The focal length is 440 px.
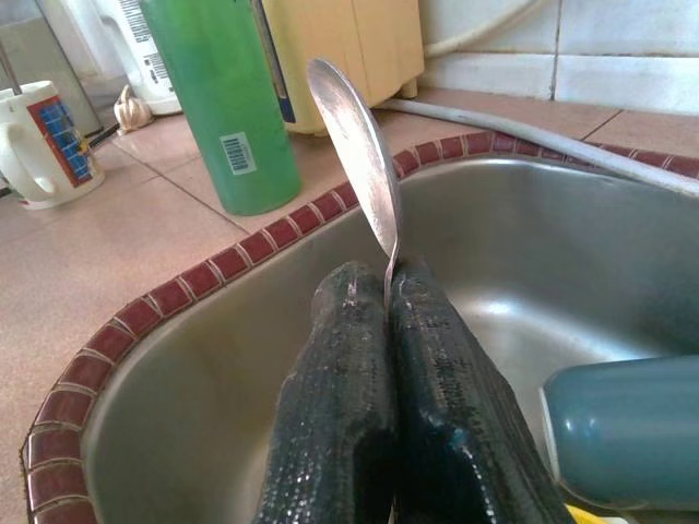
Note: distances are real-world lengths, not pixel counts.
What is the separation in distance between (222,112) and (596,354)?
30.4 centimetres

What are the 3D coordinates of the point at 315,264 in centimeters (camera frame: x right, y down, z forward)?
(-2.1, 0.6, 29.6)

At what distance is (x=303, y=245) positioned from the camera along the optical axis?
286mm

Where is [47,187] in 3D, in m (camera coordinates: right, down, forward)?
(-0.248, -0.056, 0.365)

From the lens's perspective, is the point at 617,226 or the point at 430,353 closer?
the point at 430,353

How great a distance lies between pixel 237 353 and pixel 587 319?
0.25m

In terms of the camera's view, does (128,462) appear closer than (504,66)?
Yes

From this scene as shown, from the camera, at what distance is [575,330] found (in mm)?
331

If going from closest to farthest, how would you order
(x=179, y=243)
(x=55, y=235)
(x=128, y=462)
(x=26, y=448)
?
(x=26, y=448), (x=128, y=462), (x=179, y=243), (x=55, y=235)

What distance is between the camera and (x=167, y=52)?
0.811 feet

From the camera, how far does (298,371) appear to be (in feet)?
0.21

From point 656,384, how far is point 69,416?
28.8 centimetres

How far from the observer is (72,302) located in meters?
0.26

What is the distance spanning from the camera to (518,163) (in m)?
0.31

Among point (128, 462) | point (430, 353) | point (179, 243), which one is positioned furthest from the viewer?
point (179, 243)

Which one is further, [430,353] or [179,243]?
[179,243]

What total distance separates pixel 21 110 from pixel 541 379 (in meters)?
0.46

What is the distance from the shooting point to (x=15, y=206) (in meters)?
0.41

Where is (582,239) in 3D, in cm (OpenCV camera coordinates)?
(15.9, -1.0, 29.6)

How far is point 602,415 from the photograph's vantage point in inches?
9.20

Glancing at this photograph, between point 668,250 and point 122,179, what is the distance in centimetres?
42.9

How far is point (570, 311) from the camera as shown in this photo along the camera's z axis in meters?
0.33

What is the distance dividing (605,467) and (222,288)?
228 mm
